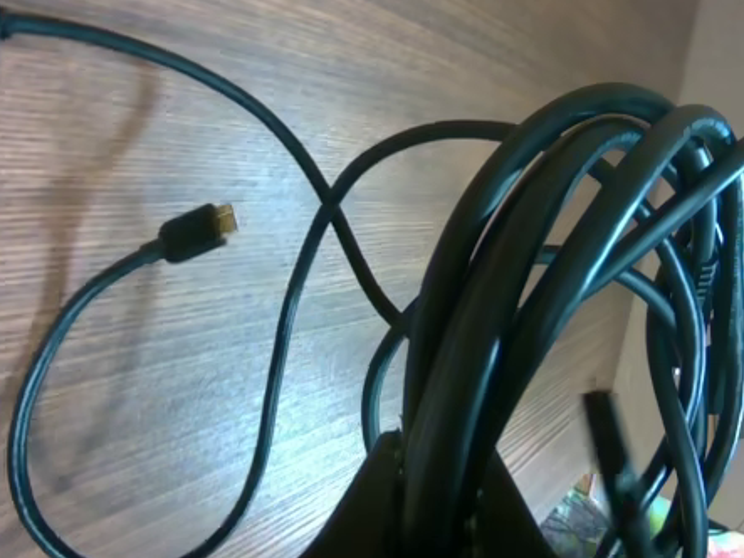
Operator: What's the distance from my viewpoint to the gold-tipped plug at (207, 224)? I need it in cm. Roughly is fine. Leave out the unit.
Robot: 21
Operator: If you measured the gold-tipped plug at (207, 224) with a tape, what would you get along its longest side? I need it in cm. Roughly is fine. Leave out the unit.
Robot: 3
Operator: 4 cm of clearance, enough for the gold-tipped plug at (207, 224)? Return a boolean.
Robot: true
